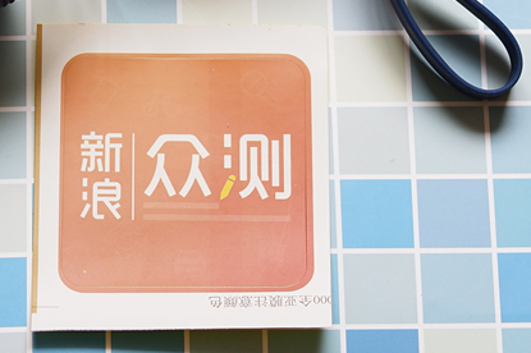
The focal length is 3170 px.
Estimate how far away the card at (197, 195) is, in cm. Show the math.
Opposite edges: (180, 25), (180, 330)
Actual size: about 9.0 cm
Apparent size = 330 - 25 = 305 px
Depth = focal length * actual size / apparent size = 3170 * 9.0 / 305 = 93.5 cm
